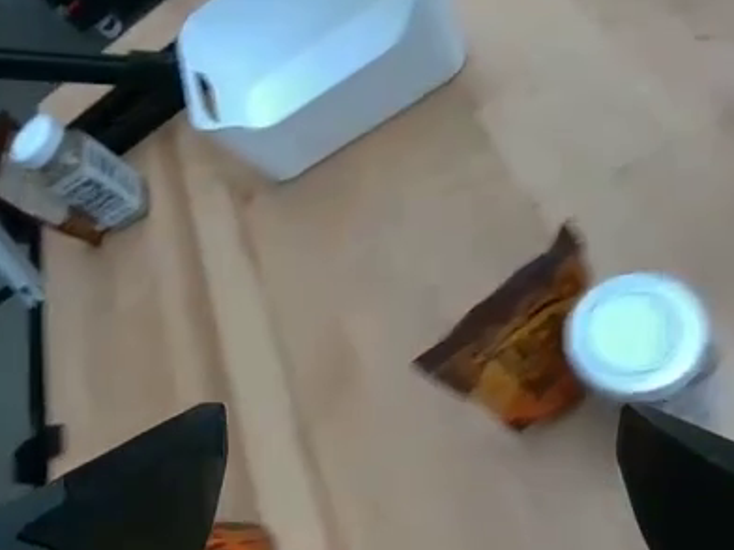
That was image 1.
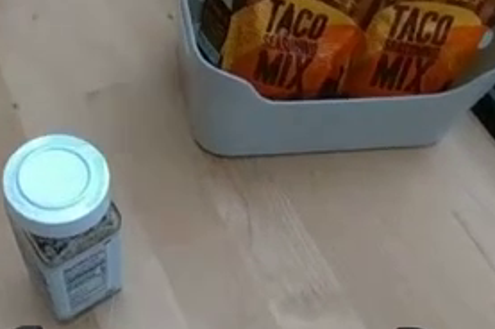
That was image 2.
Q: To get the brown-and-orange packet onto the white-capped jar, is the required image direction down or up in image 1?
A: Up
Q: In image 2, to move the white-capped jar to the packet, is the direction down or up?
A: Up
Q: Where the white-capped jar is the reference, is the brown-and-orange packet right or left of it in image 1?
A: Right
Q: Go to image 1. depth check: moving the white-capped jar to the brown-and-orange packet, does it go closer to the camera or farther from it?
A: Closer
